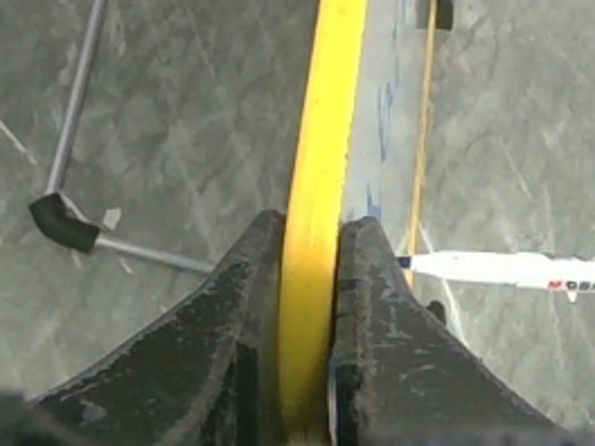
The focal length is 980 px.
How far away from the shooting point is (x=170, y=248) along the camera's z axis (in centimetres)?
37.4

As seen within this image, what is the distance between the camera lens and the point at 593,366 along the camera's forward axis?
48.6cm

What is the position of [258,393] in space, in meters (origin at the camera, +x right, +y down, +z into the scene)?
(-0.003, 0.014, 0.084)

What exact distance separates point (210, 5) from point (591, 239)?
0.784ft

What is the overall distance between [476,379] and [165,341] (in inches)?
1.21

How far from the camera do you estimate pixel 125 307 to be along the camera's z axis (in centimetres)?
36.0

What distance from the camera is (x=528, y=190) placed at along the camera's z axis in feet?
1.614

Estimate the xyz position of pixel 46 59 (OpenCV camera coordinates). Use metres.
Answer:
(-0.093, -0.061, 0.365)

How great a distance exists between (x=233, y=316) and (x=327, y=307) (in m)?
0.010

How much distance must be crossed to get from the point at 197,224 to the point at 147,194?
2.3 cm

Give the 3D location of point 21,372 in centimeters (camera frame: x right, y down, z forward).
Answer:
(-9.1, 4.9, 33.5)

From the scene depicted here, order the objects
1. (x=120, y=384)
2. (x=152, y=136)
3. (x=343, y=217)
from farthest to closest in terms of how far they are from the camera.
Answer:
(x=152, y=136), (x=343, y=217), (x=120, y=384)

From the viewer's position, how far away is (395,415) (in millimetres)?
78

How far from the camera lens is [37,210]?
0.347 meters

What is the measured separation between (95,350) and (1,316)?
0.035 metres

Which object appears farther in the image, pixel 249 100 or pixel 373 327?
pixel 249 100

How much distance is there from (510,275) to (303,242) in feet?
0.509

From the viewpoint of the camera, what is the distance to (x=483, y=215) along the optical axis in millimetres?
470

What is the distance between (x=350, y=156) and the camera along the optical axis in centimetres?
12.7

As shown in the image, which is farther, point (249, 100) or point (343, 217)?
point (249, 100)

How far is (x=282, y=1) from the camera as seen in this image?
0.432m

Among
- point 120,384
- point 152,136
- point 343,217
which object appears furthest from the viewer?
point 152,136

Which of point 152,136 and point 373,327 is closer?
point 373,327
